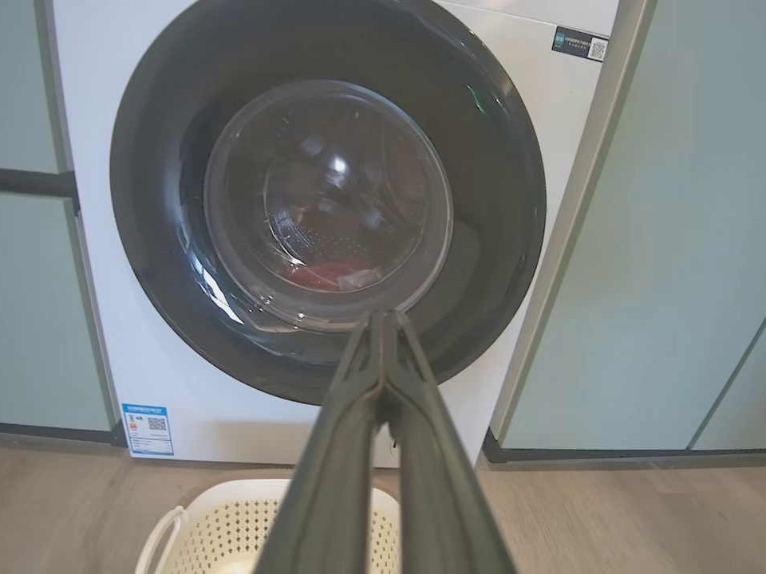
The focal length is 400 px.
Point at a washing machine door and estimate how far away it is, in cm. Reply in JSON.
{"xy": [325, 206], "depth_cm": 52.5}
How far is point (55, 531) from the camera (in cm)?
57.0
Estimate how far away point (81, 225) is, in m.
0.49
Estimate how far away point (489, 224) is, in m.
0.49
